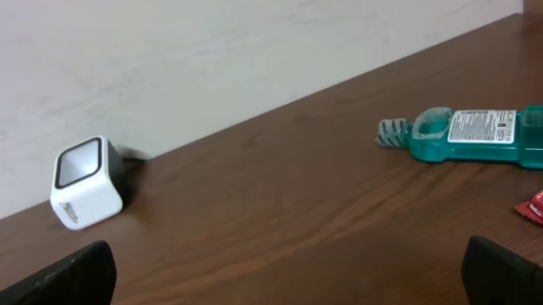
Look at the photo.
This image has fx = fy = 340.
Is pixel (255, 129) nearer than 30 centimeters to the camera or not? no
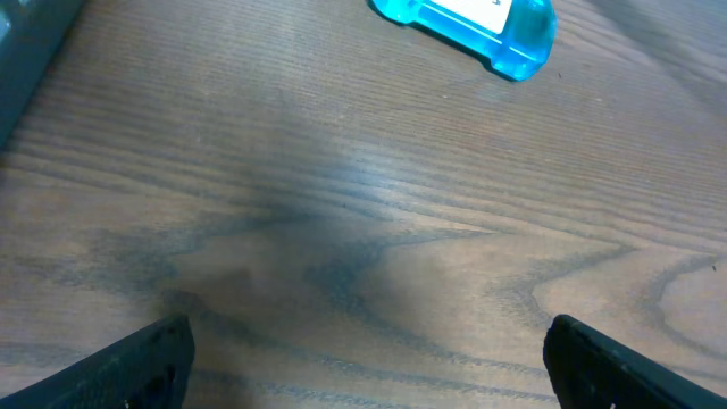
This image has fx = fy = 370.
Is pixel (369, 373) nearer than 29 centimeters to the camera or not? yes
